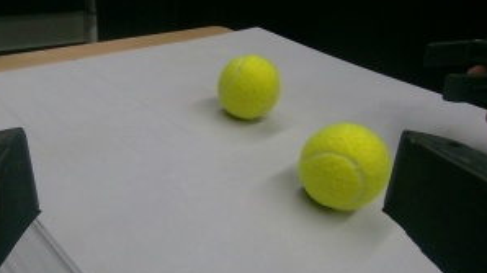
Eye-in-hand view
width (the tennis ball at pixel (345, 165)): 6.4 cm
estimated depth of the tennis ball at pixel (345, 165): 24.3 cm
